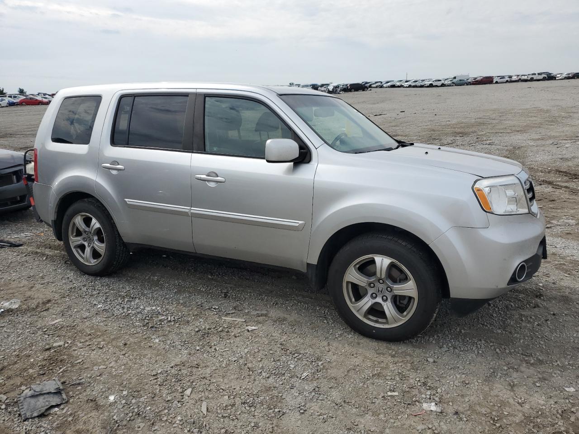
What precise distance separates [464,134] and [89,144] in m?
14.1

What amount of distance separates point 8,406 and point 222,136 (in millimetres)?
2469

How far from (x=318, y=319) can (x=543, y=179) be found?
23.7 feet

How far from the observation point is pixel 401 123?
21125 mm

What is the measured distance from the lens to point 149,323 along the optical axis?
407 centimetres

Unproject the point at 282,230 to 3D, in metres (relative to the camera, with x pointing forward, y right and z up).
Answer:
(3.87, -0.06, -0.11)

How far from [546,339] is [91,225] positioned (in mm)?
4195

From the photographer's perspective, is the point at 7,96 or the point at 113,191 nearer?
the point at 113,191

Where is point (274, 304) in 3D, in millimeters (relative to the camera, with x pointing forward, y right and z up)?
(4391, -135, -785)

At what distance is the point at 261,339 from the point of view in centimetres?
379

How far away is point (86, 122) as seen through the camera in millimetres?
4910

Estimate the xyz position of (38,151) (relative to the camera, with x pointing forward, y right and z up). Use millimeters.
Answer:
(5137, -2623, 682)

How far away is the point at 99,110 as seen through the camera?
4824 millimetres

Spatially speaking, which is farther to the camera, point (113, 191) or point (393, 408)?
point (113, 191)

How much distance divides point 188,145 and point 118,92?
1091mm

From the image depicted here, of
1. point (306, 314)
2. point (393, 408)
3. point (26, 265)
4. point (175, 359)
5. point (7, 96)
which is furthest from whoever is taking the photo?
point (7, 96)

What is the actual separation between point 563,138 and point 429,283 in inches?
524

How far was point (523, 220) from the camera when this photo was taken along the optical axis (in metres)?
3.45

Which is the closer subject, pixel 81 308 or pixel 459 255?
pixel 459 255

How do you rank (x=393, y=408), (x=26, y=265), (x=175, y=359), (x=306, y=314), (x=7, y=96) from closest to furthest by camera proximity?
(x=393, y=408), (x=175, y=359), (x=306, y=314), (x=26, y=265), (x=7, y=96)

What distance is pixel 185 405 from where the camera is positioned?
299 cm

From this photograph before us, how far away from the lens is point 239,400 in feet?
9.97

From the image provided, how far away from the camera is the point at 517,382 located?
10.4ft
